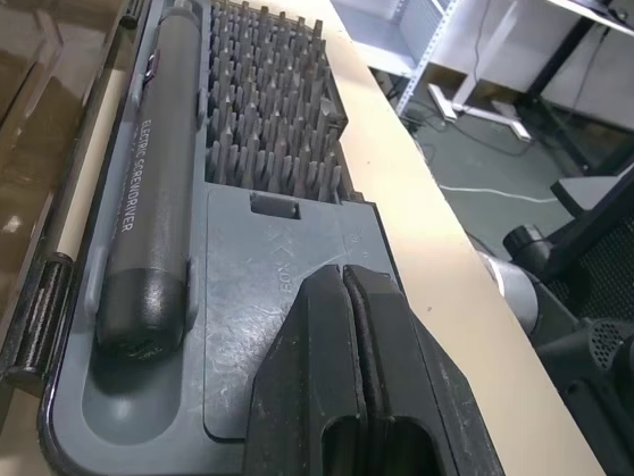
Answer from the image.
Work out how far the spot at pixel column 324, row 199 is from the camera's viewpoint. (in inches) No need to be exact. 6 inches
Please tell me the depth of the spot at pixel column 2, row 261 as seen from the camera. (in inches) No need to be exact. 4 inches
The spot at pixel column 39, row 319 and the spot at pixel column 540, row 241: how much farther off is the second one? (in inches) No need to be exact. 16 inches
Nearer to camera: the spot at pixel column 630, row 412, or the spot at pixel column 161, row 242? the spot at pixel column 161, row 242
